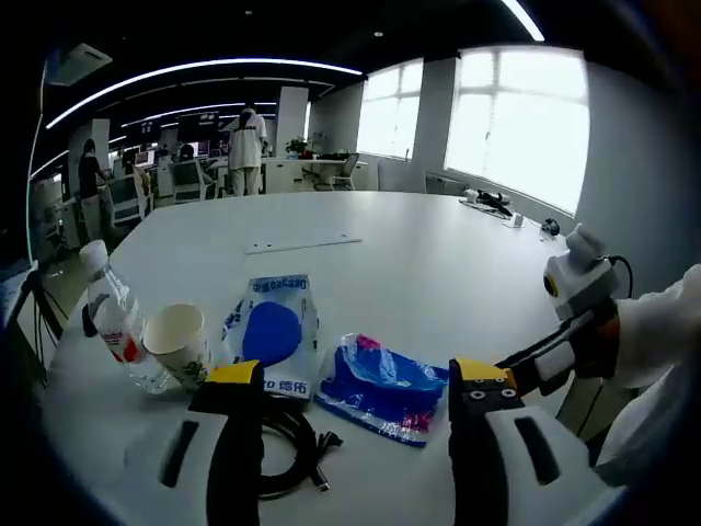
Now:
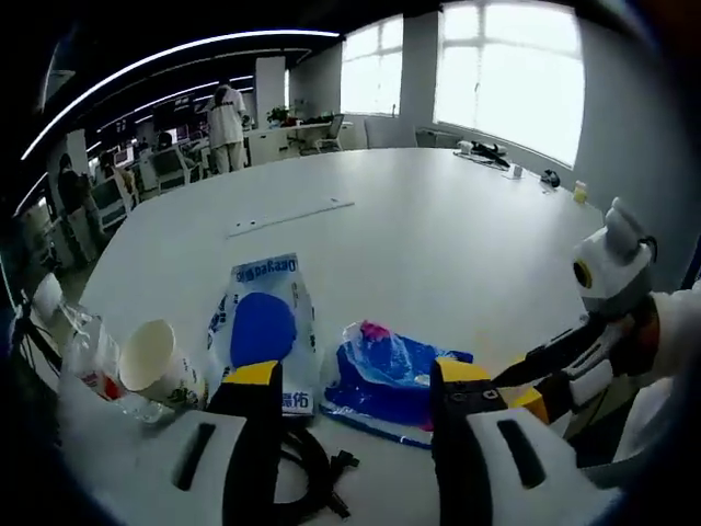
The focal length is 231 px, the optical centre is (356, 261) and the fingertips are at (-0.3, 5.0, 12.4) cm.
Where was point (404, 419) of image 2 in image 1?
[384, 413]
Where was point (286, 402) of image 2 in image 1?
[287, 387]
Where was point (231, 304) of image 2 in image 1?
[247, 308]
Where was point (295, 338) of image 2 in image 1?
[300, 341]
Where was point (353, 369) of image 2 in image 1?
[347, 368]
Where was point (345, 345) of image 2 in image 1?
[342, 348]
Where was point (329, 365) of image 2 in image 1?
[327, 363]
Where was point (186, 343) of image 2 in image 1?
[208, 328]
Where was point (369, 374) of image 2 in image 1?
[361, 373]
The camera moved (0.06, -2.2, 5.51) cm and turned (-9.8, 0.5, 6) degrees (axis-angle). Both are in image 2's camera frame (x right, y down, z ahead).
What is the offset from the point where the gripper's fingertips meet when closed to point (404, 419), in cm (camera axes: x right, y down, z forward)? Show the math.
Match in image 1: (384, 413)
Lens distortion: large, but it mostly cancels out here
With the camera's turn undone = (384, 413) rotated by (9.8, -0.5, -6) degrees = (392, 358)
Shift in y = 358 - 419 = -61 px
Pixels from centre = 358 - 261 = 97 px
Depth = (focal length * move down - pixels from centre * move ahead) / shift = (231 * (-2.2) - 97 * 5.51) / (-61) = (-508.2 - 534.47) / (-61) = -1042.67 / (-61) = 17.1 cm
Right of the camera: about 4.3 cm
Down from the camera: about 14.4 cm
From the fingertips = (right, down, depth) - fingertips = (4.3, 14.4, 17.1) - (-0.3, 5.0, 12.4) = (4.6, 9.4, 4.7) cm
Between the fingers? no
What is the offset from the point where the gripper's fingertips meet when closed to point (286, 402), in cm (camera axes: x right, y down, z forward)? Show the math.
Match in image 1: (287, 387)
Lens distortion: too large to triangulate
Estimated depth: about 16.3 cm
Right of the camera: about -6.0 cm
Down from the camera: about 12.0 cm
From the fingertips = (right, down, depth) - fingertips = (-6.0, 12.0, 16.3) - (-0.3, 5.0, 12.4) = (-5.7, 7.0, 3.9) cm
Between the fingers? no
